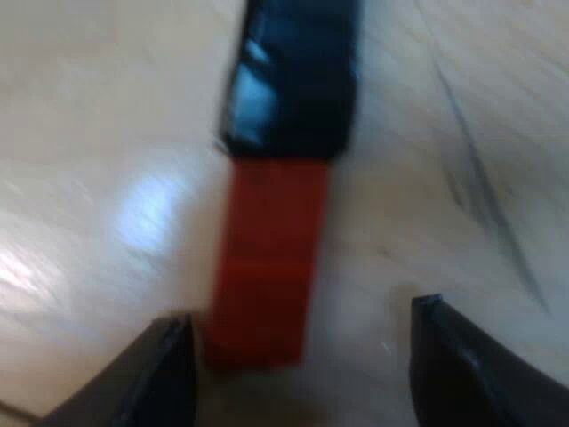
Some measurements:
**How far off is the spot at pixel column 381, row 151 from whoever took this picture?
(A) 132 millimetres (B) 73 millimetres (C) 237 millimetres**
(A)

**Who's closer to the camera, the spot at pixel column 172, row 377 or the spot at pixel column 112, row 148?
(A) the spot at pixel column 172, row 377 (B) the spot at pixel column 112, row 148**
(A)

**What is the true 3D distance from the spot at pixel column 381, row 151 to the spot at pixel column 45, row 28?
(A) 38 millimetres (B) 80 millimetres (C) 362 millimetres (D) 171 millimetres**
(B)

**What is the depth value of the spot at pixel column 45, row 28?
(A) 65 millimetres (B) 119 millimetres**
(B)

